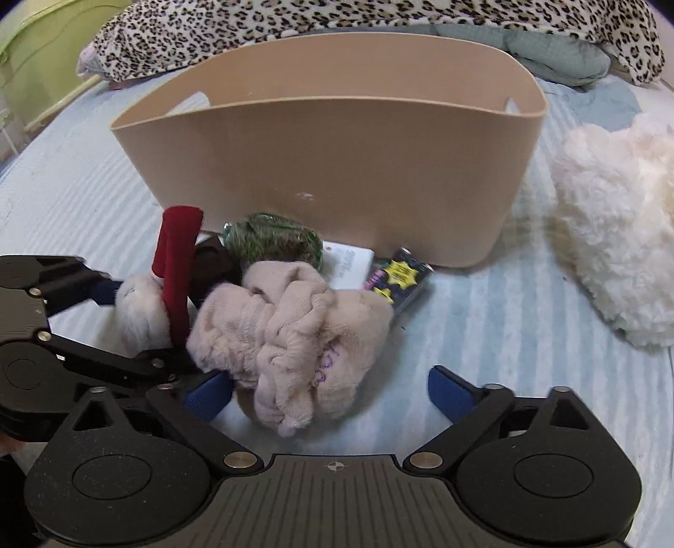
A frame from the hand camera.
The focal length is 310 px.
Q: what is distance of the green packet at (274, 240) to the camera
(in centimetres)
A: 17 cm, roughly.
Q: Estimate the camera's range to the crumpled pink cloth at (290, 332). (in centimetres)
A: That's 11 cm.
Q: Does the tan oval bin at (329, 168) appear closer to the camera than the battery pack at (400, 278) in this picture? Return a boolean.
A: True
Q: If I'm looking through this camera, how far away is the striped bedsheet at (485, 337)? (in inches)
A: 7 in from the camera.
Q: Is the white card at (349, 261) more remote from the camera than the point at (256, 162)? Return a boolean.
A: True
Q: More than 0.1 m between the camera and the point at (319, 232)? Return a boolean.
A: True
